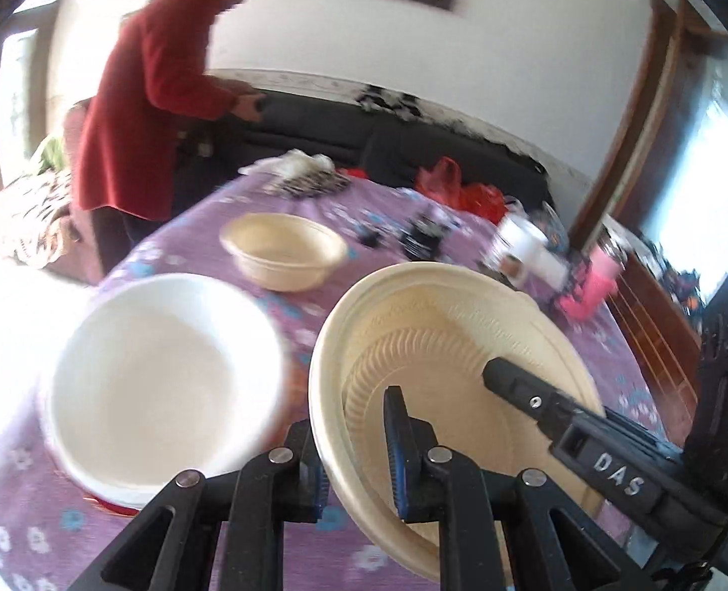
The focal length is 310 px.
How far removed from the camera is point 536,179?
1383mm

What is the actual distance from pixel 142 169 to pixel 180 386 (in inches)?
29.30

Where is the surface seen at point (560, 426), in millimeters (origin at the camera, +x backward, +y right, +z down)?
(-99, 80, 52)

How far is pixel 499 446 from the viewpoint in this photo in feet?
0.481

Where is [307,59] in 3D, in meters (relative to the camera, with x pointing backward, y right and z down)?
(-1.326, -0.310, -1.325)

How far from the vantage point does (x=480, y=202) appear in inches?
46.94

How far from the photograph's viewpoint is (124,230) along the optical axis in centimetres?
110.3

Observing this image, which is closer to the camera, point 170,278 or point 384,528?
point 384,528

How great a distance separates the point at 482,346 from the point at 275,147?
152.2 cm

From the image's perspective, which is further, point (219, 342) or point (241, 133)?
point (241, 133)

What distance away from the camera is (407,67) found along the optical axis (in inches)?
51.53

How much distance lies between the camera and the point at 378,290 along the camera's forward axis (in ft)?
0.446

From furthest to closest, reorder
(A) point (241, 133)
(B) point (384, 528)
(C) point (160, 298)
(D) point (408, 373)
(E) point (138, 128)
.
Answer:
(A) point (241, 133), (E) point (138, 128), (C) point (160, 298), (D) point (408, 373), (B) point (384, 528)

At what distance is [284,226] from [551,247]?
121.9 centimetres

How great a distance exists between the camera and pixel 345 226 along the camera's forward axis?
515 mm

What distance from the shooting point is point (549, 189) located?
157.0 cm

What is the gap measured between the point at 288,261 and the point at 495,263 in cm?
34.3

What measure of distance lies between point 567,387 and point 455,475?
11.0 centimetres

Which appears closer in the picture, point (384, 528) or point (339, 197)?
point (384, 528)

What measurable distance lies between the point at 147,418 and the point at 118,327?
6.6cm

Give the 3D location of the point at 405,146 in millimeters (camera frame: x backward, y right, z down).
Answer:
(-1358, 200, -721)

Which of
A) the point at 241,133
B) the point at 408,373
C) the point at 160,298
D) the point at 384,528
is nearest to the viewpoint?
the point at 384,528

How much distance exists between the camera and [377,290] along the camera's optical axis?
135 millimetres
